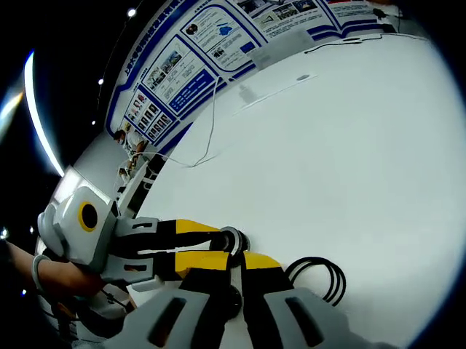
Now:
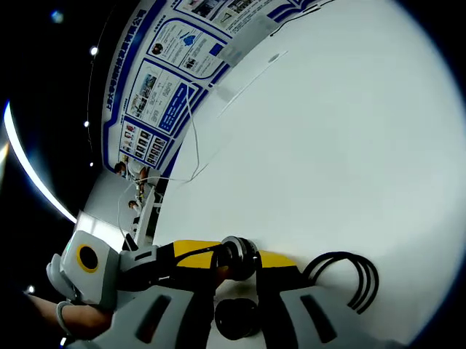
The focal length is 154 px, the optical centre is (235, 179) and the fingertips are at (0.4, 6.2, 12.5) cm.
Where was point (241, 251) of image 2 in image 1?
[237, 242]
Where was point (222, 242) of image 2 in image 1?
[221, 230]
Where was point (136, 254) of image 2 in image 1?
[135, 223]
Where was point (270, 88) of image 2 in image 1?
[293, 106]
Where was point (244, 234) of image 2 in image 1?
[239, 226]
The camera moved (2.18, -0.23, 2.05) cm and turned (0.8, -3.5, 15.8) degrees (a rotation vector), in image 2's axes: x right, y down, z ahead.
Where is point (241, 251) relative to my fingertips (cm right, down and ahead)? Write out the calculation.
Same point in image 1: (237, 242)
Lens distortion: small
Corrected for the turn = (237, 242) rotated by (-0.8, 3.5, -15.8) degrees = (264, 241)
Parallax in x = 264 - 241 = 23 px
Pixels from centre = 264 - 235 = 29 px
Depth = (focal length * move right - pixels from centre * move ahead) / parallax = (154 * 2.18 - 29 * 2.05) / 23 = (335.72 - 59.45) / 23 = 276.27 / 23 = 12.0 cm
Right of the camera: about 0.4 cm
Down from the camera: about 6.1 cm
From the fingertips = (right, down, depth) - fingertips = (0.4, 6.1, 12.0) - (0.4, 6.2, 12.5) = (0.0, -0.1, -0.5) cm
Would the fingertips close on that exact spot? yes
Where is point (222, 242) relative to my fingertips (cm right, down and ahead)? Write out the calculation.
Same point in image 1: (221, 230)
Lens distortion: small
Corrected for the turn = (221, 230) rotated by (-0.8, 3.5, -15.8) degrees = (245, 233)
Parallax in x = 245 - 222 = 23 px
Pixels from centre = 245 - 235 = 10 px
Depth = (focal length * move right - pixels from centre * move ahead) / parallax = (154 * 2.18 - 10 * 2.05) / 23 = (335.72 - 20.5) / 23 = 315.22 / 23 = 13.7 cm
Right of the camera: about -1.3 cm
Down from the camera: about 5.9 cm
From the fingertips = (right, down, depth) - fingertips = (-1.3, 5.9, 13.7) - (0.4, 6.2, 12.5) = (-1.7, -0.3, 1.2) cm
Would the fingertips close on that exact spot? maybe
